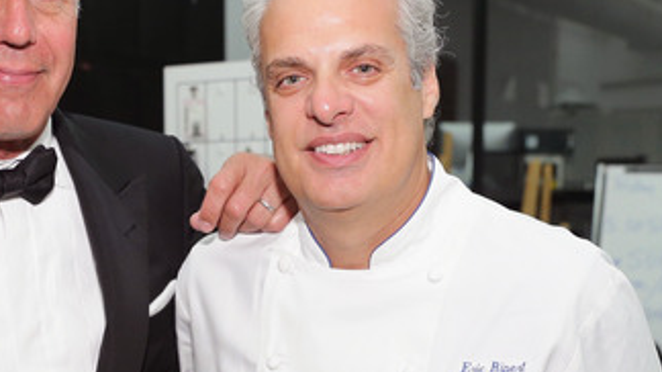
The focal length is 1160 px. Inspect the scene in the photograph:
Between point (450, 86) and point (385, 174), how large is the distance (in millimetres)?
5390

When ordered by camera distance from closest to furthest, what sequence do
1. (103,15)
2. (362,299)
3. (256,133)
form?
(362,299)
(256,133)
(103,15)

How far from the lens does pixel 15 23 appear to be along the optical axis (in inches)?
49.5

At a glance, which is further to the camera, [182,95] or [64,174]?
[182,95]

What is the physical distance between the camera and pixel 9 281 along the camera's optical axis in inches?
53.8

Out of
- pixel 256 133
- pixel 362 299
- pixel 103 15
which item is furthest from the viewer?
pixel 103 15

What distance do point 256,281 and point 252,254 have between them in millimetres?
37

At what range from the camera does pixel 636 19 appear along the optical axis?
21.0 ft

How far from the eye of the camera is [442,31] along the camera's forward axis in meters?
1.39

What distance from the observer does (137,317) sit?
1367mm

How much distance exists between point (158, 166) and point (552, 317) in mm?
588

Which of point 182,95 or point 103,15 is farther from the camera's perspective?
point 103,15

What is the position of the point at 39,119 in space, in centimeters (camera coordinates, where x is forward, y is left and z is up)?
(131, 33, 8)

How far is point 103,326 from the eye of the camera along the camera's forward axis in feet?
4.59

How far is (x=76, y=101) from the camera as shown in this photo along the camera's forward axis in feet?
18.2

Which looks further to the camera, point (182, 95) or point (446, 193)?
point (182, 95)

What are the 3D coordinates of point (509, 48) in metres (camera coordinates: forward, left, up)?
(6.60, -0.97, 0.75)

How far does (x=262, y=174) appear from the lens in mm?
1483

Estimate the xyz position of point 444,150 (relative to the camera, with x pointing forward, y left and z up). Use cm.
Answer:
(637, -60, 19)

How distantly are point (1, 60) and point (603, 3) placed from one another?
552cm

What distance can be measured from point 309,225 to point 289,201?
0.09m

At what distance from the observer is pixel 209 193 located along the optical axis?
146cm

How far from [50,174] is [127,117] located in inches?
179
